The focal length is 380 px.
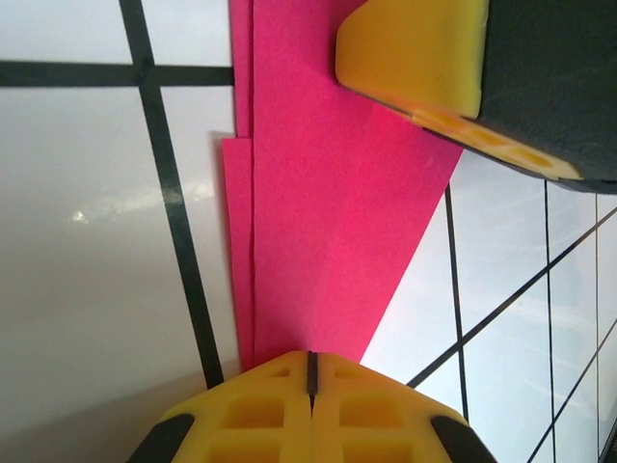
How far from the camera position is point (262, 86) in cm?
8.4

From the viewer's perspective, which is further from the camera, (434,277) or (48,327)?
(434,277)

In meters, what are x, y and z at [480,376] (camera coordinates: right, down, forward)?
(0.075, 0.062, 0.164)

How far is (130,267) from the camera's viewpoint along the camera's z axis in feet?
0.227

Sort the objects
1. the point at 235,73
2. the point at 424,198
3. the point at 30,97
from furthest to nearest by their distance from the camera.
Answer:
the point at 424,198, the point at 235,73, the point at 30,97

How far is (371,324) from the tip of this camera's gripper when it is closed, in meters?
0.028

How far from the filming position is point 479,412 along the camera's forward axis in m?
0.166

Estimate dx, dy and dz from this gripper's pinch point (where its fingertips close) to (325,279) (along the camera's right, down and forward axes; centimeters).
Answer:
(0.3, -2.2, 0.6)

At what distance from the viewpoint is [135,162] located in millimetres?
69

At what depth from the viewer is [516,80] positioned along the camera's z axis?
0.233ft

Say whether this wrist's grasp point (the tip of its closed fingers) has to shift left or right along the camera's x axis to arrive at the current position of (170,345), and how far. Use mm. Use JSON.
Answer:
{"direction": "left", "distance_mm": 28}

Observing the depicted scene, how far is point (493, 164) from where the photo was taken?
0.161 metres

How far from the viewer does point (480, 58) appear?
7.2cm

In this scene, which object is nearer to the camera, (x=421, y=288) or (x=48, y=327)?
(x=48, y=327)

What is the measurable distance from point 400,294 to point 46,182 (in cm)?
9.9

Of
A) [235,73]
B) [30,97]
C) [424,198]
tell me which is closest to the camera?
[30,97]

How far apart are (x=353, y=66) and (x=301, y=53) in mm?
13

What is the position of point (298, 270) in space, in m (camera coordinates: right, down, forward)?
(-0.002, 0.009, 0.094)

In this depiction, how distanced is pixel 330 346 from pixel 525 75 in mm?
77

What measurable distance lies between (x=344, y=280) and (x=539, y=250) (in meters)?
0.149

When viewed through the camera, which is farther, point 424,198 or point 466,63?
point 424,198

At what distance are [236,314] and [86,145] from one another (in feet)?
0.145

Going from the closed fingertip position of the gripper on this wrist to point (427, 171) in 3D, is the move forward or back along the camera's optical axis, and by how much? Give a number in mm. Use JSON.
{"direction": "forward", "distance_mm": 32}

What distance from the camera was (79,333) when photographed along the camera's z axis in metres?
0.064

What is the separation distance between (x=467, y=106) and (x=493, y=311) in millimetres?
124

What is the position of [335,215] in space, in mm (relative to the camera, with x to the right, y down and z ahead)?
(7, -5, 100)

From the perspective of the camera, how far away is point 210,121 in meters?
0.078
